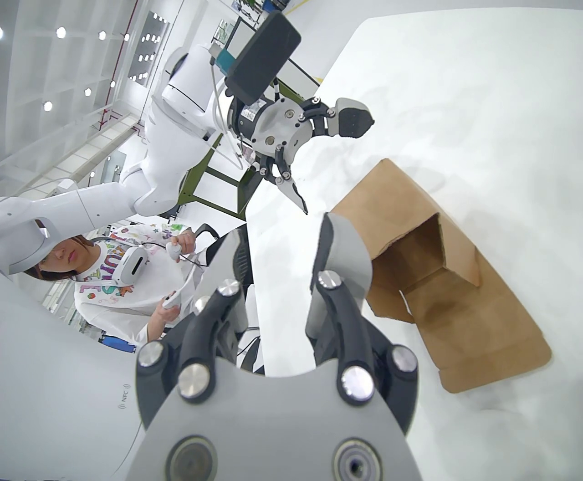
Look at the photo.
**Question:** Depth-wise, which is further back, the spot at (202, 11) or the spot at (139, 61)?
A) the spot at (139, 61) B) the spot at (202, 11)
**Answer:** A)

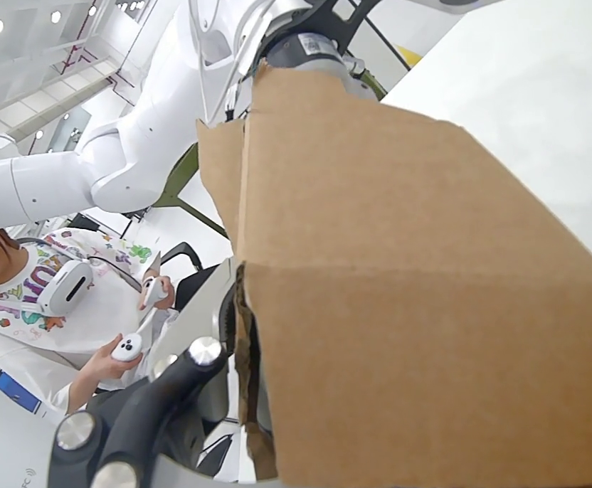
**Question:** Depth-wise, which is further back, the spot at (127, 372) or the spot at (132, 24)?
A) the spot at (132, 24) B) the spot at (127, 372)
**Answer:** A)

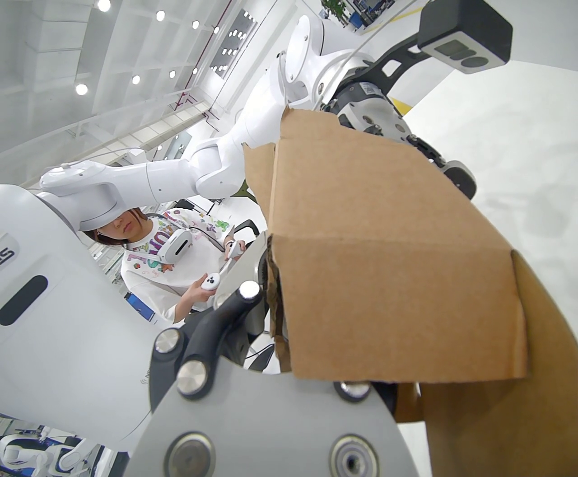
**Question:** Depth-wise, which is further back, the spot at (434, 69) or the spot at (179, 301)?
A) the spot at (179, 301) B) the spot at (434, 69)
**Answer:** B)

